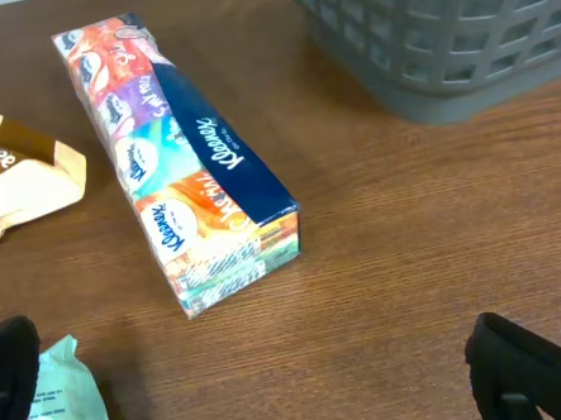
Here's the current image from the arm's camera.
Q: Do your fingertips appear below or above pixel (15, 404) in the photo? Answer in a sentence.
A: In the photo, the fingertips are above pixel (15, 404).
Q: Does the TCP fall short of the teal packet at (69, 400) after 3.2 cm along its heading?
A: yes
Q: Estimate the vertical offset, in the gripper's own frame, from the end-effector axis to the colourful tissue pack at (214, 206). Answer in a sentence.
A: Shift 2.5 cm down.
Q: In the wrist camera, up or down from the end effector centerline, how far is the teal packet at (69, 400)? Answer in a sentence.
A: I'd say 8.8 cm down.
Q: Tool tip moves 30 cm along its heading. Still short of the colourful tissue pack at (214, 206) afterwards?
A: no
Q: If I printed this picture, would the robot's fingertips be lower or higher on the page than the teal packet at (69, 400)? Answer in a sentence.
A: The robot's fingertips are higher in the picture.
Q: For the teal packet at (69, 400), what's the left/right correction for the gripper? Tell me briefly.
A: Roughly 8.6 cm to the left.
